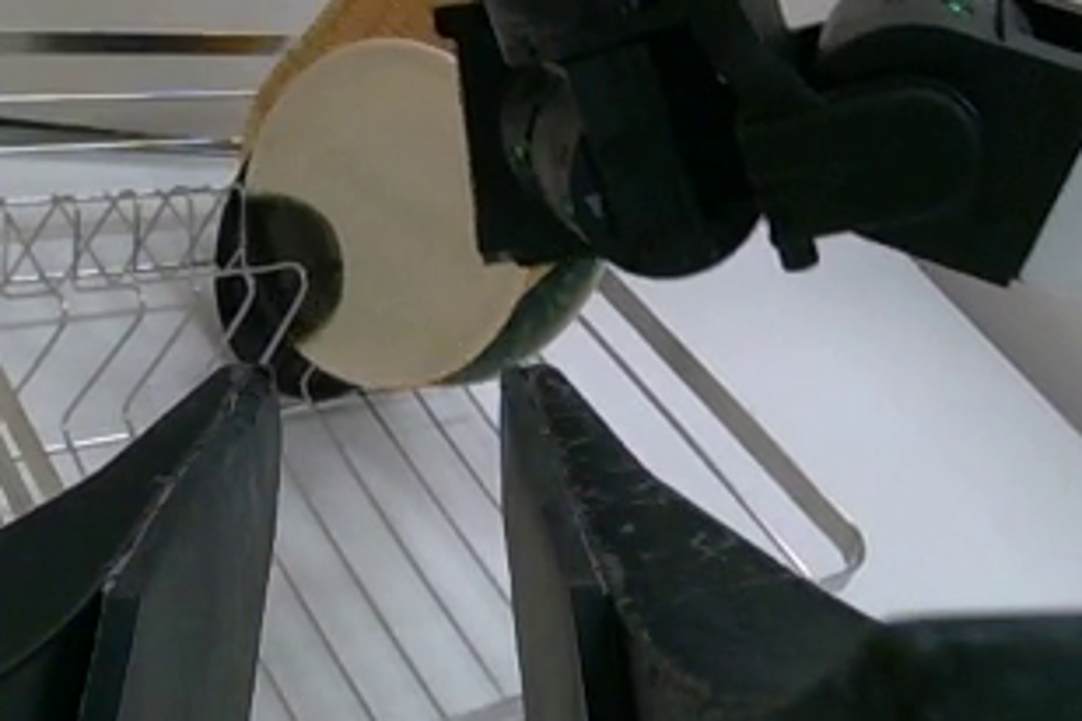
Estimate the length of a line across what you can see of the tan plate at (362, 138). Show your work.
Physical size ≈ 15.6 cm
Opposite edges: (294, 80), (482, 367)
Apparent size = √((482 − 294)² + (367 − 80)²) = 343 px
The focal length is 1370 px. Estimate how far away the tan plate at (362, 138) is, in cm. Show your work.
Distance from the camera = focal length × physical size ÷ apparent size = 1370 × 15.6 ÷ 343 = 62.3 cm
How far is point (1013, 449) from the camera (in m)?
0.875
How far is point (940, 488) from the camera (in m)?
0.810
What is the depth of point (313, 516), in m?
0.617
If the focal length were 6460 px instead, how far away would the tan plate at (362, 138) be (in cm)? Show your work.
Distance from the camera = focal length × physical size ÷ apparent size = 6460 × 15.6 ÷ 343 = 293.8 cm
